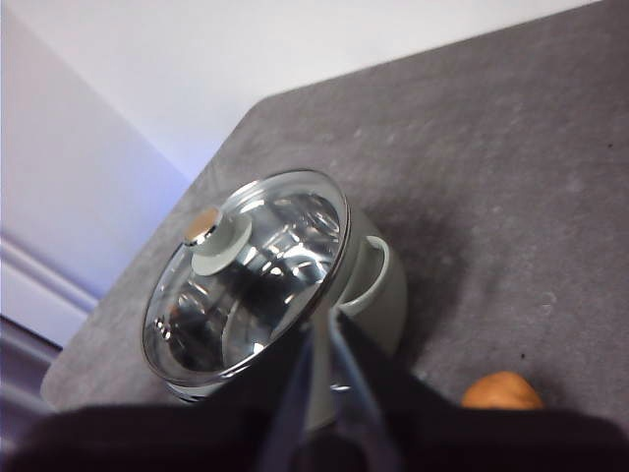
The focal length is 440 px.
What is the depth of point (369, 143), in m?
0.698
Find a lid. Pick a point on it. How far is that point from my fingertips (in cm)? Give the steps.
Where the fingertips would meet: pixel (322, 320), depth ≈ 13.4 cm
Lid: pixel (254, 258), depth ≈ 49.9 cm
Forward = object depth − fingertip depth = 49.9 − 13.4 = 36.5 cm
Right of the fingertips ≈ -7.7 cm
Down from the fingertips ≈ 0.1 cm
Straight-line distance = √(forward² + right² + down²) = √(36.5² + (-7.7)² + 0.1²) = 37.3 cm
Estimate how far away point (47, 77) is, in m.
1.326
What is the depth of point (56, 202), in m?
1.371
